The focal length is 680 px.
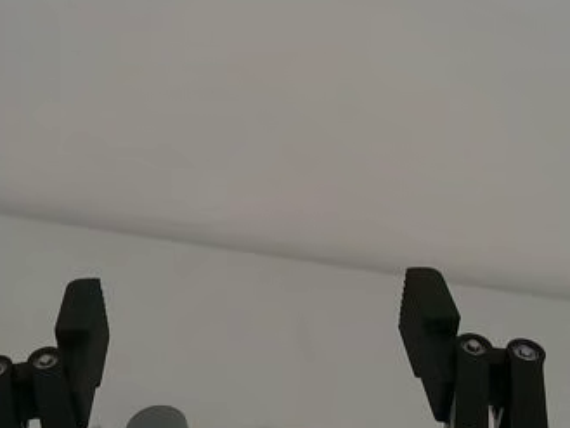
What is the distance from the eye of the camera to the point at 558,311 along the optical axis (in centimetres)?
40.0

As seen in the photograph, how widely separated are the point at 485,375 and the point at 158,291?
0.859ft

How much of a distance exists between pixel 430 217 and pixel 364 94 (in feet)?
0.277

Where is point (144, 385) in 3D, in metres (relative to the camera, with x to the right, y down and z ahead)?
(-0.068, 0.083, 0.322)

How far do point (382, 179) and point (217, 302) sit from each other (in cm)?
11.7

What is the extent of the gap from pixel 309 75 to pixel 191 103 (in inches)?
2.78

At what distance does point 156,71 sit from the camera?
15.15 inches

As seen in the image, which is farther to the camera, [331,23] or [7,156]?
[7,156]

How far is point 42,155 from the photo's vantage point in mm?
427

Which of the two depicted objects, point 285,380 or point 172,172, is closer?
point 285,380

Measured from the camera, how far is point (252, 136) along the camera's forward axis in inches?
15.59

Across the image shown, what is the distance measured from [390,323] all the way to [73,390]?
0.855 ft

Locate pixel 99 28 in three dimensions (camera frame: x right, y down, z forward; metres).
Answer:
(-0.105, -0.104, 0.377)

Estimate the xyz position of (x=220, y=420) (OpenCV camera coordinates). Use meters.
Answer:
(-0.030, 0.094, 0.309)

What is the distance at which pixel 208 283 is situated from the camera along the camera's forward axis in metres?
0.391

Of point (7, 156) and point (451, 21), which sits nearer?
point (451, 21)

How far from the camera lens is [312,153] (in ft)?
1.298

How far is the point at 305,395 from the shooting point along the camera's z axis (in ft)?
1.071

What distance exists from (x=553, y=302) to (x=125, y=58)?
0.285 metres

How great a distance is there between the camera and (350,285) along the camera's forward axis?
0.403m

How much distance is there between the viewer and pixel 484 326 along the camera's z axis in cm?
38.2
